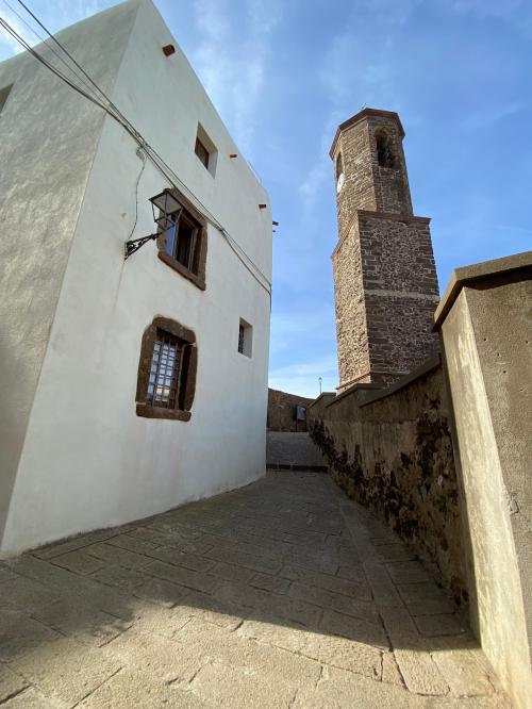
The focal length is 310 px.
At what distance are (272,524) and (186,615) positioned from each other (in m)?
2.09

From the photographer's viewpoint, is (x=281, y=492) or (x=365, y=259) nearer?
(x=281, y=492)

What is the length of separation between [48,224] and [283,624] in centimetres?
464

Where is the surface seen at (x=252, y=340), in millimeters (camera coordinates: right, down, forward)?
(-319, -344, 7410)

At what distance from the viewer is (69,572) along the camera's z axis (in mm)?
2484

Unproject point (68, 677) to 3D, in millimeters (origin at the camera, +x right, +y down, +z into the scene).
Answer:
(-932, 1525, 1461)

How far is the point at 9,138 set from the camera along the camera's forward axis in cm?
481

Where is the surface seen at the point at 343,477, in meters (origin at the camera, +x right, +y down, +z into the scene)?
(1.55, 2.47, 6.23)

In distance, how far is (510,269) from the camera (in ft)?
5.58

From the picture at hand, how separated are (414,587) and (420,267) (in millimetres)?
9729

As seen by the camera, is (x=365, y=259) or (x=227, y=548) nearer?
(x=227, y=548)

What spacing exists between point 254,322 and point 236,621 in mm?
6180

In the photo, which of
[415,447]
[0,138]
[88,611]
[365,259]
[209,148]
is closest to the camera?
[88,611]

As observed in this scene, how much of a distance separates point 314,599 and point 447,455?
56.8 inches

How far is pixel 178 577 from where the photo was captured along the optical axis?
249 centimetres

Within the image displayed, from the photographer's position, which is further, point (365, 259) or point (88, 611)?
point (365, 259)

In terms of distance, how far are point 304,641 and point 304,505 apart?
3264 millimetres

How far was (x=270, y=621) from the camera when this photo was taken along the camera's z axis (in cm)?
197

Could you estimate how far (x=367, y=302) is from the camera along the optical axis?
9562 millimetres

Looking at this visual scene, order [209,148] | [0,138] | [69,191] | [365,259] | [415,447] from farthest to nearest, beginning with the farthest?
[365,259] > [209,148] > [0,138] > [69,191] > [415,447]

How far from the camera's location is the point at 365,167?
1138 cm

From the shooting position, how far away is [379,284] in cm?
976

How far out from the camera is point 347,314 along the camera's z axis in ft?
34.8
